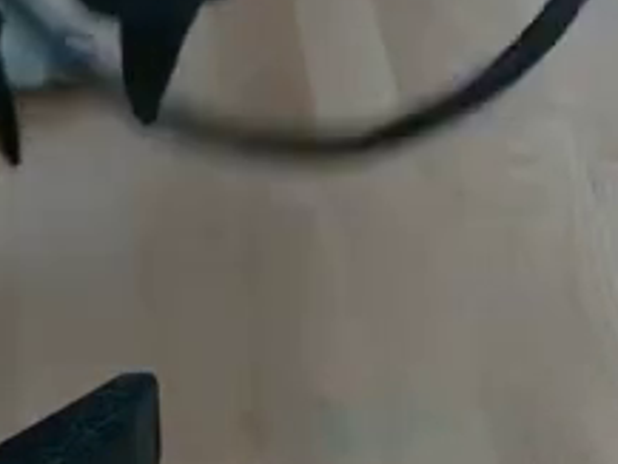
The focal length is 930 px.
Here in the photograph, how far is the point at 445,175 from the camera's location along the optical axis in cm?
43.0

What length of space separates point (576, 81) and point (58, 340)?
0.983 ft

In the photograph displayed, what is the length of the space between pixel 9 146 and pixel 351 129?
16.6 cm

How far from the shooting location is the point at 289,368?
35.6 cm

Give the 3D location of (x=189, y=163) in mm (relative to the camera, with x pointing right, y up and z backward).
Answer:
(-52, 30, -408)

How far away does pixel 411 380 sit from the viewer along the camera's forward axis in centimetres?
36.2

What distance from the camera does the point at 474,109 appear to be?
0.447 meters

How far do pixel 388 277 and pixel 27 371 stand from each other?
0.149 meters

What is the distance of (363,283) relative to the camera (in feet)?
1.267

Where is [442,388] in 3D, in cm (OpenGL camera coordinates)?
(5.3, -6.1, -36.2)

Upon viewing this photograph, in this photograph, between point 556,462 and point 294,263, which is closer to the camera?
point 556,462

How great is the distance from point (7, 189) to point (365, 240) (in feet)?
0.495

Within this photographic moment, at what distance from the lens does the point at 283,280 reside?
0.380m

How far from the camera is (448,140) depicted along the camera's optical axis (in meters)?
0.445

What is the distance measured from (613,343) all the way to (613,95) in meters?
0.157

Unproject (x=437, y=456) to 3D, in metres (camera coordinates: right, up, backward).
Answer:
(0.048, -0.084, -0.344)

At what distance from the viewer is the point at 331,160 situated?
16.55 inches

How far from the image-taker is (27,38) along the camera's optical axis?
16.07 inches

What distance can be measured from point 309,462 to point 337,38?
231mm
